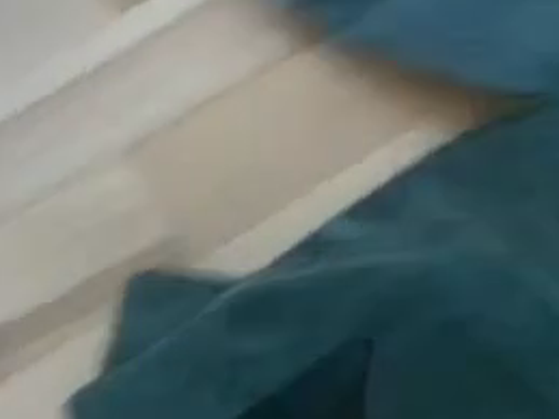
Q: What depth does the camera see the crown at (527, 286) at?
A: 18.8 centimeters
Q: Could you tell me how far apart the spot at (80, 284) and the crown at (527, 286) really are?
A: 14.3 centimeters
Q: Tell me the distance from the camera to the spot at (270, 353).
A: 19.5 centimeters
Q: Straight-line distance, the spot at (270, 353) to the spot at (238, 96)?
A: 10.3 centimeters
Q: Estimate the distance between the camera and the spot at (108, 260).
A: 24.2 centimeters
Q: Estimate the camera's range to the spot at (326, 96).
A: 25.7 centimeters
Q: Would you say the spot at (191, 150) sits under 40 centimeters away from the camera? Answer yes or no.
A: Yes
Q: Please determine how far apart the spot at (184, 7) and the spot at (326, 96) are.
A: 6.2 centimeters
